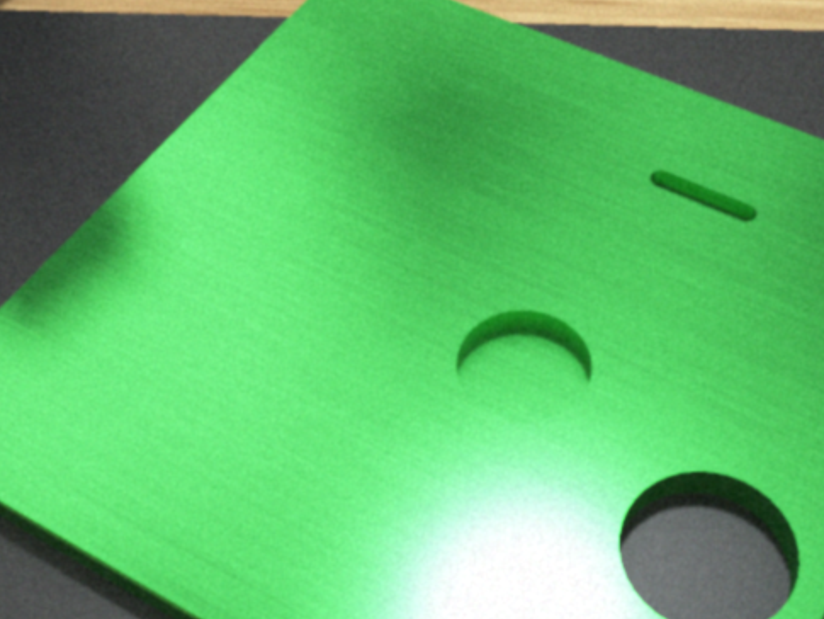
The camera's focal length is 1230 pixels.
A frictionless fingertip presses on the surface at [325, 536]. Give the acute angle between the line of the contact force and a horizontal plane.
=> roughly 90 deg
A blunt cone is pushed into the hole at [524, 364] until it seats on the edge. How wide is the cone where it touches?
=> roughly 1in
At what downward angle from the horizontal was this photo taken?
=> roughly 53 deg
